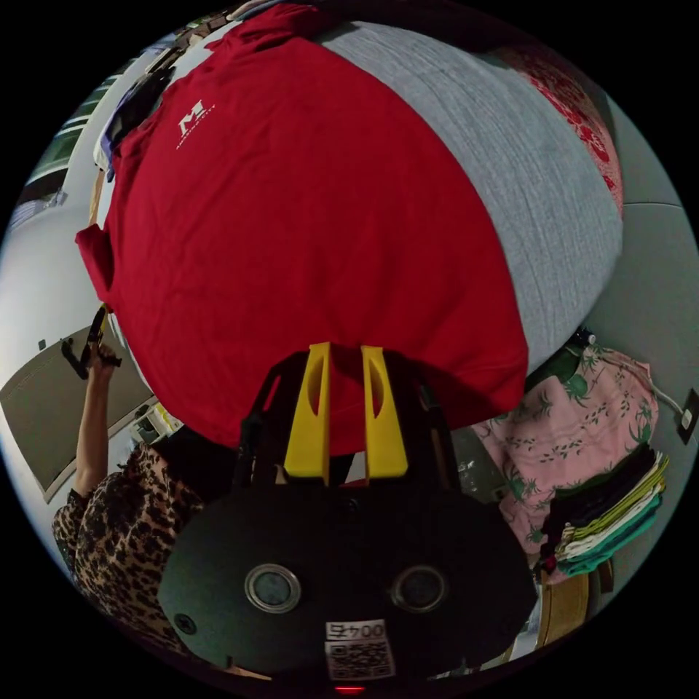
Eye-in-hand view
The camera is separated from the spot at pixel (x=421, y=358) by 6.4 in.
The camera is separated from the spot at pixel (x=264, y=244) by 6.3 in.
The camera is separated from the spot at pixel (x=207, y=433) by 12.3 in.
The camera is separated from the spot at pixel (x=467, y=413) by 6.7 in.
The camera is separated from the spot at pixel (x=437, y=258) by 5.1 in.
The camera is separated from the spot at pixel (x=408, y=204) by 4.8 in.
